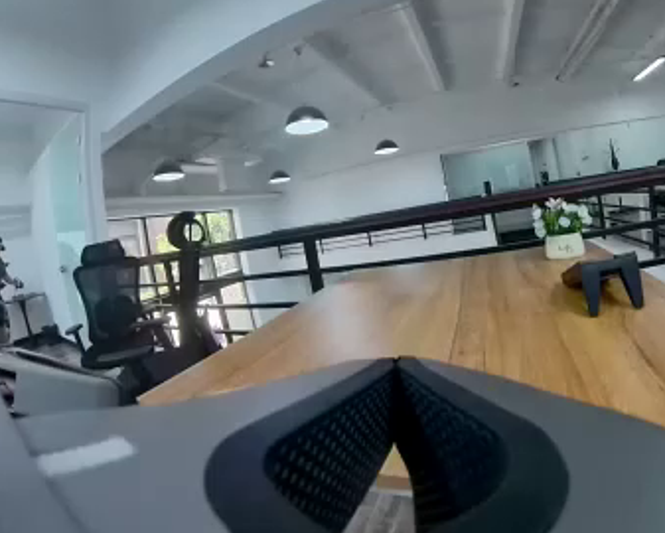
Depth of point [620, 151] from the viewer (meters)?
Answer:
3.50 m
Which is the closer of the two, point [559, 346] or point [474, 117]?
Answer:
point [559, 346]
Estimate the depth separation of point [184, 251] relative to point [486, 352]. Give it in meters.
Answer:
0.95 m
What is the direct line distance between point [620, 151] and point [184, 251] (meters)?
Answer:
6.41 m
What's the camera depth reading for point [589, 93] (meters)?
Answer:
3.58 m
Estimate how far from the lens point [148, 152] is. Give it in meters.
Answer:
5.24 m
